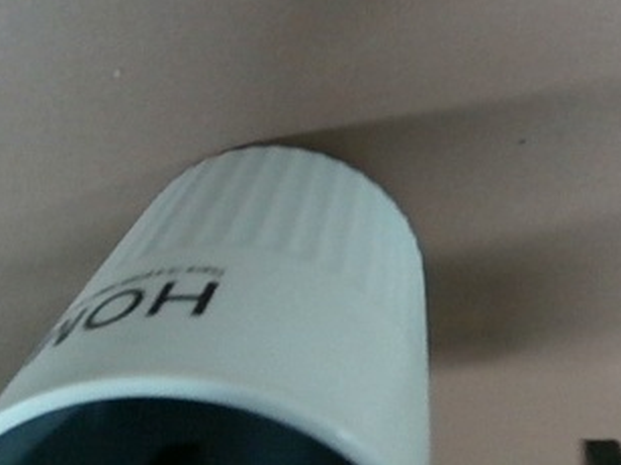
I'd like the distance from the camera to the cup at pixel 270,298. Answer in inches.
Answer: Approximately 5.6 inches.
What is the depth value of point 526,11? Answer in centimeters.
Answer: Close to 17.6 centimeters.
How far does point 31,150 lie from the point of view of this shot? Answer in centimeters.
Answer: It's about 21.3 centimeters away.
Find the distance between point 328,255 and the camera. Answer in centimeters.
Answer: Its depth is about 16.1 centimeters.
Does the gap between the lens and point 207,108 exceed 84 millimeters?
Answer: yes
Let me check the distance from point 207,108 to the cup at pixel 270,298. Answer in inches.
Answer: Roughly 2.9 inches in a straight line.
